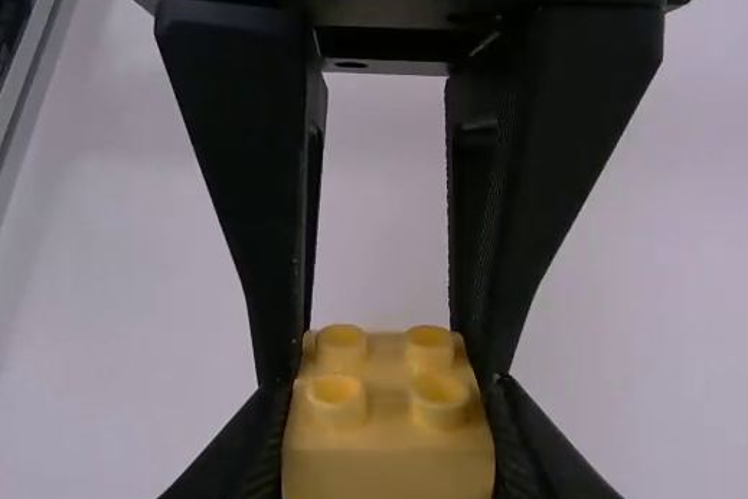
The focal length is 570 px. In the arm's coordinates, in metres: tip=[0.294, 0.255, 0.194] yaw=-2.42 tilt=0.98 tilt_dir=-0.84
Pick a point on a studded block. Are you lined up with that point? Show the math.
Studded block: pixel (388, 483)
Going straight down, the gripper lands at: (386, 408)
Error right in the picture ~ 0.000 m
Error up in the picture ~ -0.012 m
Picture right, in the arm's axes = (cos(yaw), sin(yaw)) = (cos(-2.42), sin(-2.42)) = (-0.751, -0.661)
Picture up, in the arm's axes = (-sin(yaw), cos(yaw)) = (0.661, -0.751)
Move = error right * picture right + error up * picture up = 0.000 * (-0.751, -0.661) + (-0.012) * (0.661, -0.751) = (-0.008, 0.009) m
Goal = tip + move = (0.294, 0.255) + (-0.008, 0.009) = (0.286, 0.264) m
Length of the move = sqrt((-0.008)**2 + 0.009**2) = 0.012 m
Lined up (within 0.02 m)? 0.012 < 0.02, so yes
